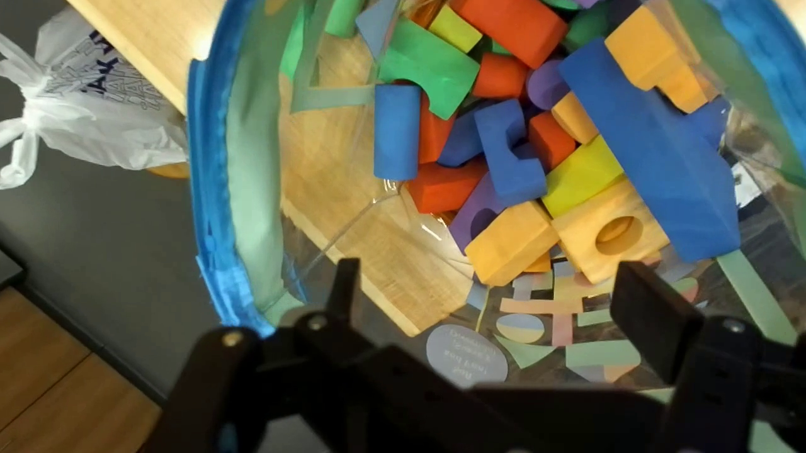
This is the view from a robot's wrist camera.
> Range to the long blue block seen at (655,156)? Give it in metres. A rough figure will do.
0.31 metres
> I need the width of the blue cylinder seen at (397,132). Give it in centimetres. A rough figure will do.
4 centimetres
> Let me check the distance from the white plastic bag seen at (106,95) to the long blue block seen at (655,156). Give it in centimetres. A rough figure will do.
76 centimetres
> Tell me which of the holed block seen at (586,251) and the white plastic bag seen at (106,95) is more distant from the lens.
The white plastic bag
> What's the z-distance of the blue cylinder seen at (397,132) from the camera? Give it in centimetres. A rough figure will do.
38 centimetres
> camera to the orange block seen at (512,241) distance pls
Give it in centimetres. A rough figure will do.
39 centimetres
